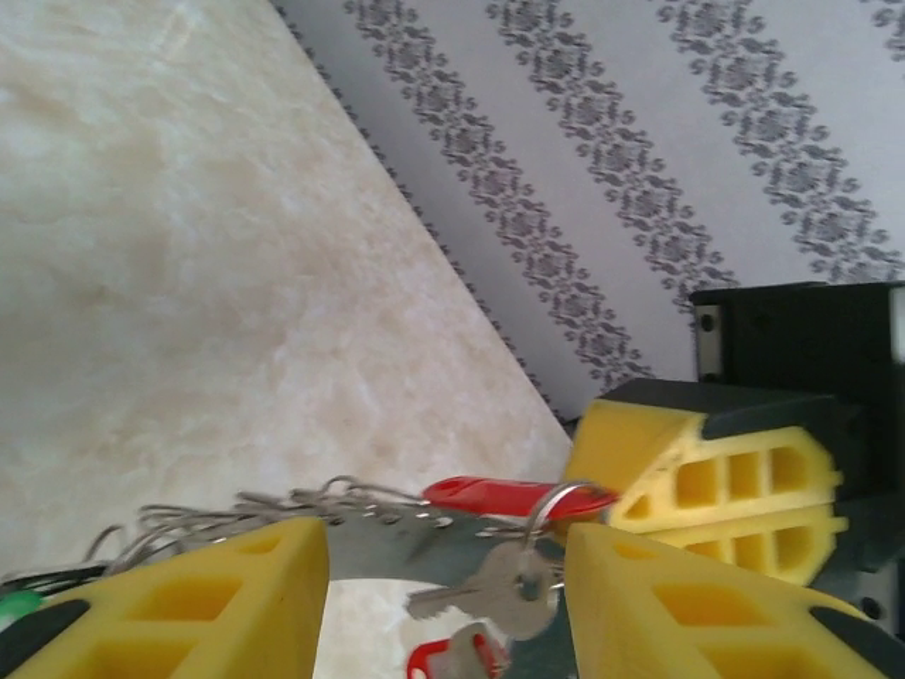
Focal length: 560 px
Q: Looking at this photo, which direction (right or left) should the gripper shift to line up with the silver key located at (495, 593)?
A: right
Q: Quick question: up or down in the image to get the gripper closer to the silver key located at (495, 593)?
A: down
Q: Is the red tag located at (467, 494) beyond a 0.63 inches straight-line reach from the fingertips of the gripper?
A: yes
